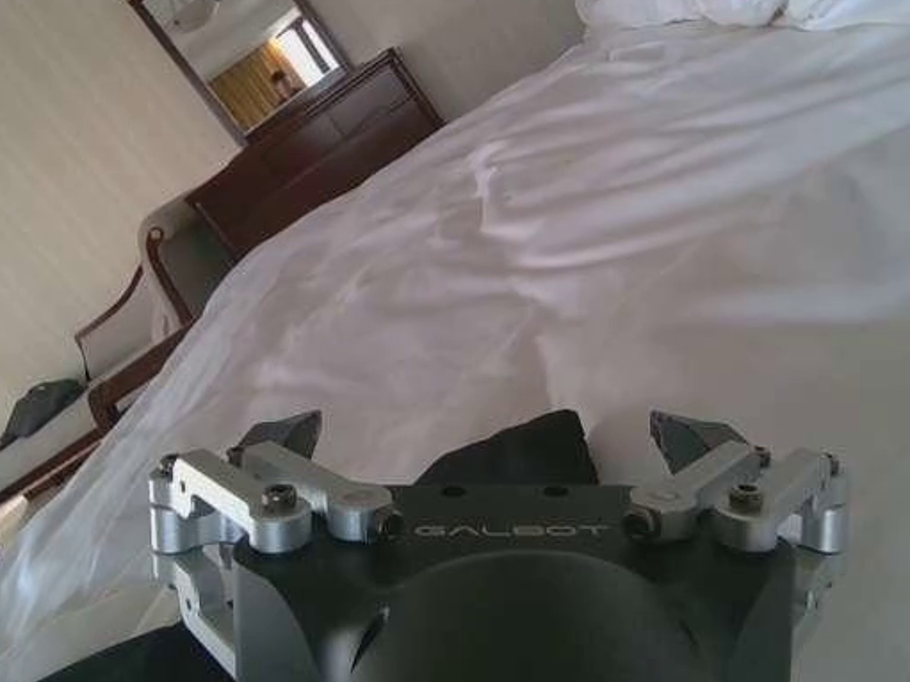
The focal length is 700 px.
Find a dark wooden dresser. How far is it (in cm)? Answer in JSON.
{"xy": [316, 152], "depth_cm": 313.2}
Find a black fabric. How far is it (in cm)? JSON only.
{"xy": [47, 397], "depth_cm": 344.4}
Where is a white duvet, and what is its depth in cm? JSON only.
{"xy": [755, 228], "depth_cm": 37.7}
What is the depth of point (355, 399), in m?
0.549
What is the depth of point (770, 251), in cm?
35.0
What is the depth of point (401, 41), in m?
3.433
